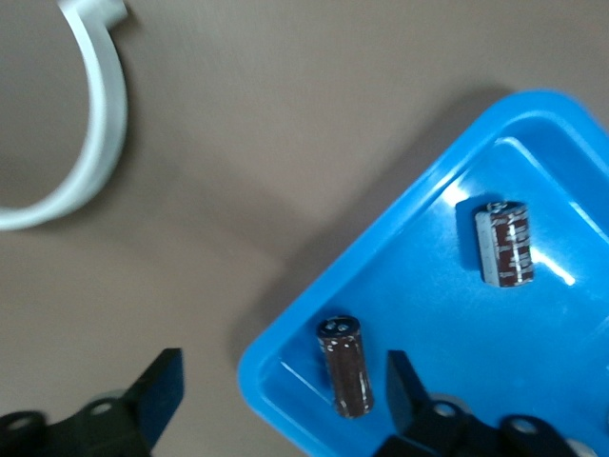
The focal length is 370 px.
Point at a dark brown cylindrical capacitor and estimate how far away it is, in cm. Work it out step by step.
Position in the image: (339, 333)
Edge pixels: (335, 317), (359, 415)
Span in pixels = √((359 - 335)² + (415 - 317)²) = 101 px
Physical span ≈ 6.7 cm
Depth = focal length × physical span / span in pixels = 370 × 6.7 / 101 = 24.5 cm
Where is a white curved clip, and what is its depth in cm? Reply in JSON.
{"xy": [89, 18], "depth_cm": 20.0}
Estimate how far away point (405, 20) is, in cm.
21.2
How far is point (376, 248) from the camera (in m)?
0.21
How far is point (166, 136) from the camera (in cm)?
23.3
